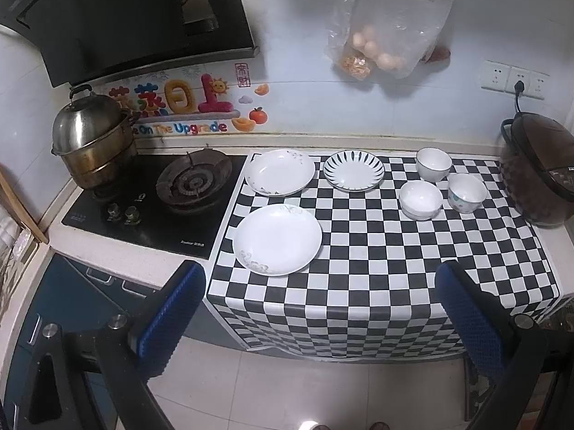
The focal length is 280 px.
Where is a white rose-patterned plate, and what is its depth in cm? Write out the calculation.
Pixel: (277, 239)
Endpoints: (233, 240), (321, 240)
Size in the image = 321 - 233 = 88 px
Actual size: about 21.9 cm
Depth = focal length * actual size / size in the image = 280 * 21.9 / 88 = 69.7 cm
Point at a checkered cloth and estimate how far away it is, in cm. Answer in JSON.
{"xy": [363, 299], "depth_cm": 56.6}
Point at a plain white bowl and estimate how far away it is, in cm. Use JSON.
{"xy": [420, 198], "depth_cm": 70.8}
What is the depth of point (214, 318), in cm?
68.3
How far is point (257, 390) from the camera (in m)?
1.02
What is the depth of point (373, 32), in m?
0.64
